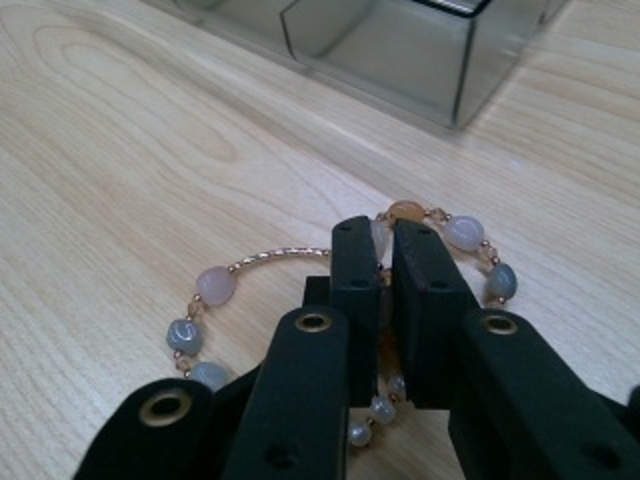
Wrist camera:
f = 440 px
Say how far the spot at (181, 207) is from the spot at (575, 135). [inches] Round it. Number only.

5

What is the distance between the camera and the spot at (181, 207), in inches? Round it. Number only.

5

Determine whether the spot at (575, 135) is located at a distance greater than 10 inches from the camera.

No.

The spot at (89, 315) to the spot at (465, 55), how far, in inches? Round it. Number only.

5

Depth to the spot at (465, 55), please. [inches] Round it. Number only.

4

Depth check: which is nearer the camera, the spot at (617, 59) or the spot at (33, 439)?

spot at (33, 439)

Quick one: depth of the spot at (89, 315), in inches? Round it. Number only.

5

what is distance of the spot at (127, 153) to the camera
[inches] Round it. Number only.

6

